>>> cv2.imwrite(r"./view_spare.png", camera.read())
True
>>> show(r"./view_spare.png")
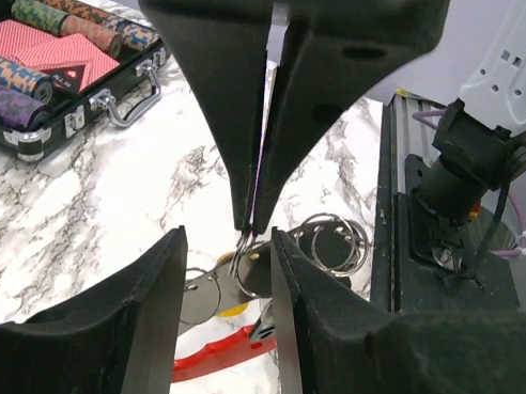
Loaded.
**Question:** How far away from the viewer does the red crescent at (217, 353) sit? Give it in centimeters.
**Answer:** About 22 centimetres.

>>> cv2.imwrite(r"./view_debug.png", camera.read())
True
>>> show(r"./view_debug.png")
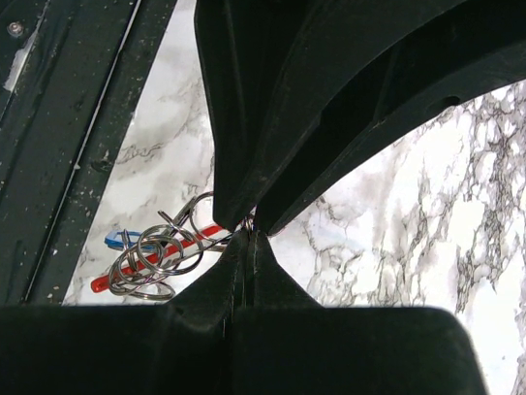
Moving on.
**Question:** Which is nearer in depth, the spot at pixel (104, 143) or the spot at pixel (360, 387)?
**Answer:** The spot at pixel (360, 387) is closest.

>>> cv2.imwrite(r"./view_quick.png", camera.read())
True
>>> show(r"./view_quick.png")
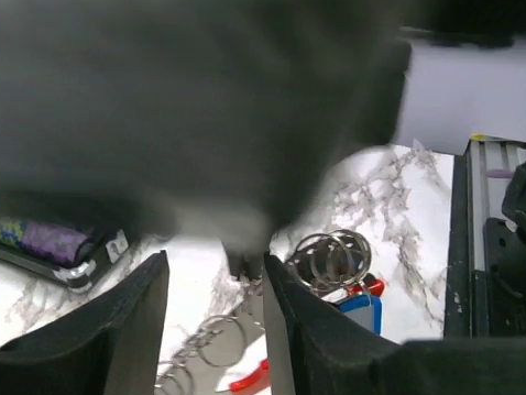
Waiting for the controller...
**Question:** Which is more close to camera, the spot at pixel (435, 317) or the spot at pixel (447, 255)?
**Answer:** The spot at pixel (435, 317), it seems.

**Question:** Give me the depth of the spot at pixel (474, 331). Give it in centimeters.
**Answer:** I'd say 41 centimetres.

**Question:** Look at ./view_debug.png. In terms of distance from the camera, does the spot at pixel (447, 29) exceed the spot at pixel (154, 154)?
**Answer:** no

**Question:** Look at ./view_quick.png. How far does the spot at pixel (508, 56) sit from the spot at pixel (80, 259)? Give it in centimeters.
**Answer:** Straight line: 60 centimetres.

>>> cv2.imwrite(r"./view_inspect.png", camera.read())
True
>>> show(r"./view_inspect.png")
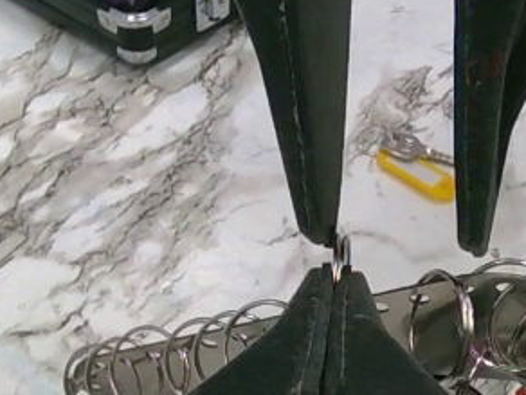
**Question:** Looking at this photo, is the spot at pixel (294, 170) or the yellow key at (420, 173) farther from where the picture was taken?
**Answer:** The yellow key at (420, 173), I'd say.

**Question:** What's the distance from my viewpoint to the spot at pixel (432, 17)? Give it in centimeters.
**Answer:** Around 48 centimetres.

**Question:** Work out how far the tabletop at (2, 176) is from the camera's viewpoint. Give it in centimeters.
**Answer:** It's roughly 35 centimetres from the lens.

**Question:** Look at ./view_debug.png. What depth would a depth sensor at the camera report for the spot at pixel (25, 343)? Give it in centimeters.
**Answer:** About 3 centimetres from the camera.

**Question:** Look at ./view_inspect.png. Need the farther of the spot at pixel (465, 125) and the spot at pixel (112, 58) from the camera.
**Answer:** The spot at pixel (112, 58) is the farther one.

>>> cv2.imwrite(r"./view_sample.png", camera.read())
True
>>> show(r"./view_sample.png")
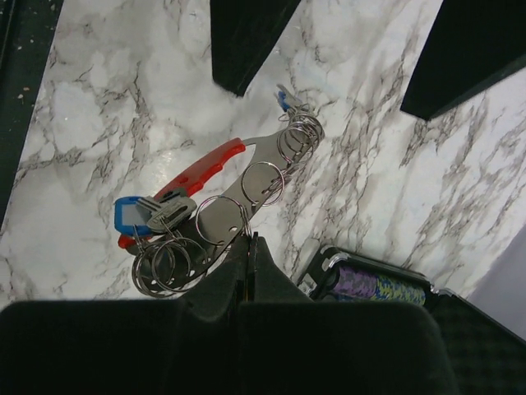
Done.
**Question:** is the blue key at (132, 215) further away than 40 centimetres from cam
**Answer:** no

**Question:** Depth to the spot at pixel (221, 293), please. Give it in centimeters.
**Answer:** Its depth is about 8 centimetres.

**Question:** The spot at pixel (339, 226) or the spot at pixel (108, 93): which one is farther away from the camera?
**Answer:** The spot at pixel (339, 226) is deeper.

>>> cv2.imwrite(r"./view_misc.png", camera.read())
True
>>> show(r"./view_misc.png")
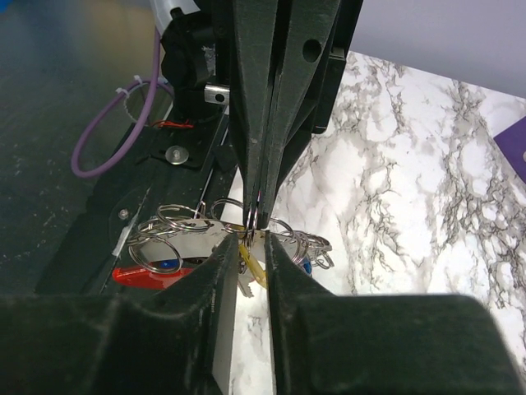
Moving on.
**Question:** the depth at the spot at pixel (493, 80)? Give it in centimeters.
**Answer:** 62 centimetres or so.

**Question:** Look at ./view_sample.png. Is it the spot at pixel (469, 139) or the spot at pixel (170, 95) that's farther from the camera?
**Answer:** Probably the spot at pixel (469, 139).

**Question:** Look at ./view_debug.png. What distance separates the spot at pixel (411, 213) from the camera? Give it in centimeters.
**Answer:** Looks like 40 centimetres.

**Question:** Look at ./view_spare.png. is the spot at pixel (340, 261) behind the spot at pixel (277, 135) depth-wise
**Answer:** yes

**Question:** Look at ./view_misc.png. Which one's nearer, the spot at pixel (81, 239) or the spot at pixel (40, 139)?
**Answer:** The spot at pixel (81, 239).

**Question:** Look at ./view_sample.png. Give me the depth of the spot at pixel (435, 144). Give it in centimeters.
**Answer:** About 41 centimetres from the camera.

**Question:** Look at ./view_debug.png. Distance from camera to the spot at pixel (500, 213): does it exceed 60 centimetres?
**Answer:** no

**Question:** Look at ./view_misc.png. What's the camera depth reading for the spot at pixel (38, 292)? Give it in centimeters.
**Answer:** 32 centimetres or so.

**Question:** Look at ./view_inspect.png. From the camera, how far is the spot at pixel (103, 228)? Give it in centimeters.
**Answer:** Roughly 33 centimetres from the viewpoint.

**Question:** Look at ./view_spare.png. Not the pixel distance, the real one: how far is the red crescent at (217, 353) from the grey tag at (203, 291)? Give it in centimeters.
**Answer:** My estimate is 6 centimetres.

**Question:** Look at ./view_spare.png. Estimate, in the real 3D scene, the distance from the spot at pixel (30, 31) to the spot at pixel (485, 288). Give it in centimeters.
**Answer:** Somewhere around 60 centimetres.

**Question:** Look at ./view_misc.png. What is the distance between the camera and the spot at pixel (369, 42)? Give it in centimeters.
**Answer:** Its depth is about 62 centimetres.

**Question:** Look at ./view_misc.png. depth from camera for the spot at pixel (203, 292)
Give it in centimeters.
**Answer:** The spot at pixel (203, 292) sits about 8 centimetres away.

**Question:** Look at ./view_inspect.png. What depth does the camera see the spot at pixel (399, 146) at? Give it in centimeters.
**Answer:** Approximately 38 centimetres.

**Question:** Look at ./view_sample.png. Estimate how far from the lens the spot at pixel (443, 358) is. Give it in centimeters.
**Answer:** The spot at pixel (443, 358) sits about 3 centimetres away.

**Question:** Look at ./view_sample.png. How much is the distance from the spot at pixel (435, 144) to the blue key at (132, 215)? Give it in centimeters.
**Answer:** Straight line: 39 centimetres.

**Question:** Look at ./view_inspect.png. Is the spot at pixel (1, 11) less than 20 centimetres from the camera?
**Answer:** no

